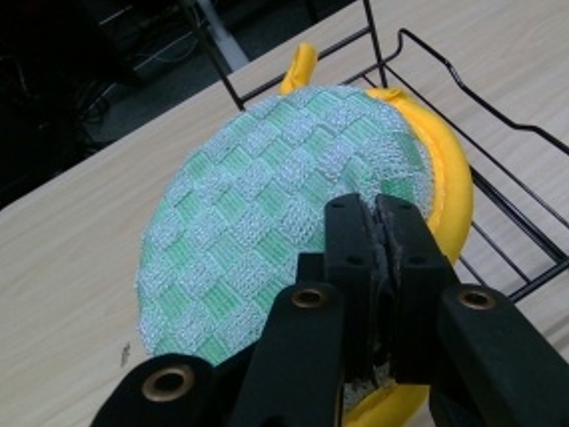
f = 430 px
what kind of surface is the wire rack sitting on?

It's on a light wood-grain tabletop.

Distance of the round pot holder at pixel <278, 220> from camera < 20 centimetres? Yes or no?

Yes

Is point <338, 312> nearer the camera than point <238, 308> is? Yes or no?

Yes

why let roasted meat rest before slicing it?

Resting helps the meat hold on to its juices when you cut it.

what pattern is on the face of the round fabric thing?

woven-look checks

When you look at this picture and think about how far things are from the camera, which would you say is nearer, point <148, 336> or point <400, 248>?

Point <400, 248>

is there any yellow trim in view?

Yes, there's yellow trim around the edge of the round fabric item.

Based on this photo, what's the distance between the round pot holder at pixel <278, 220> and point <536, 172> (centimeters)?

20.8 centimetres

